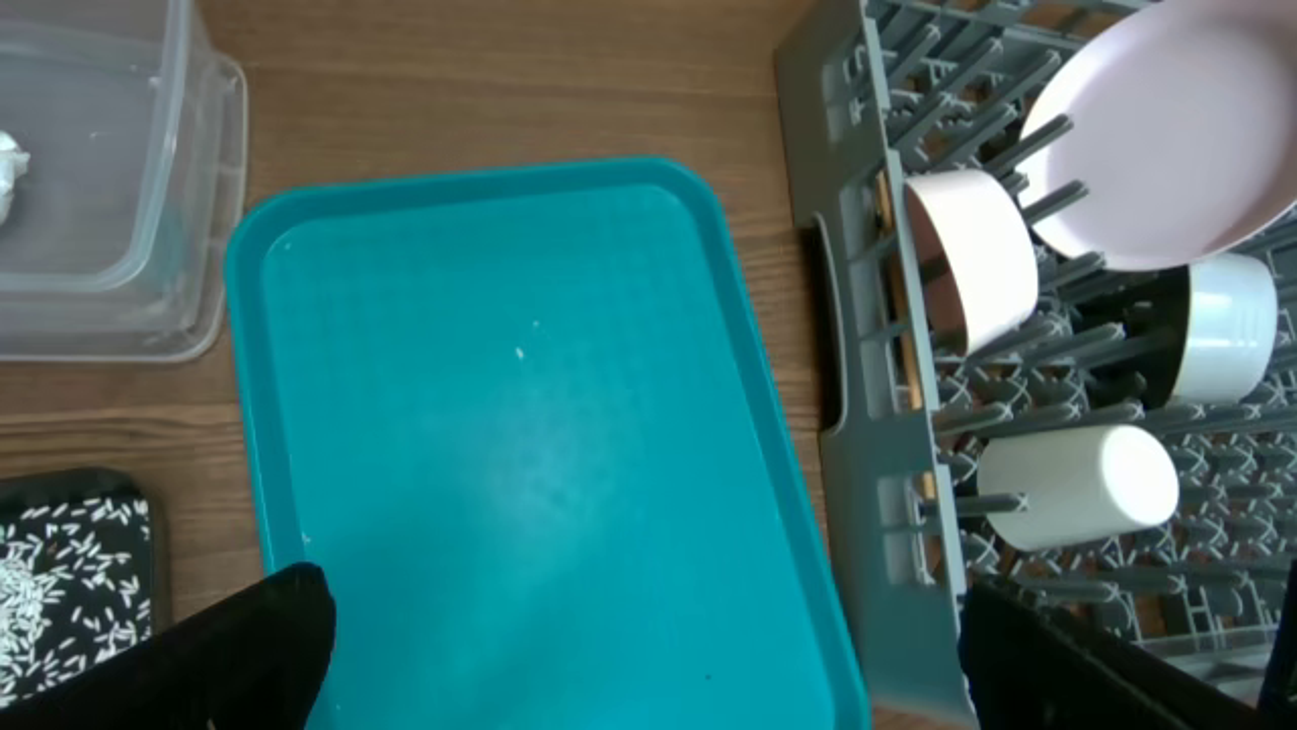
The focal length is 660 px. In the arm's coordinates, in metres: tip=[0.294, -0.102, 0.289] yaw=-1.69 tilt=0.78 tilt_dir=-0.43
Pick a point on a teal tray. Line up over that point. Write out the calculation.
Teal tray: pixel (529, 477)
Spot straight below the gripper: (492, 567)
Gap right in the picture ≈ 0.018 m
Gap up in the picture ≈ 0.051 m
Picture right, in the arm's axes = (cos(yaw), sin(yaw)) = (cos(-1.69), sin(-1.69)) = (-0.119, -0.993)
Picture up, in the arm's axes = (-sin(yaw), cos(yaw)) = (0.993, -0.119)
Move = gap right · picture right + gap up · picture up = 0.018 · (-0.119, -0.993) + 0.051 · (0.993, -0.119) = (0.049, -0.024) m
Target = tip + move = (0.294, -0.102) + (0.049, -0.024) = (0.343, -0.126) m
Distance to move = √(0.049² + (-0.024)²) = 0.055 m
Already lined up (within 0.02 m)? 0.055 ≥ 0.02, so no
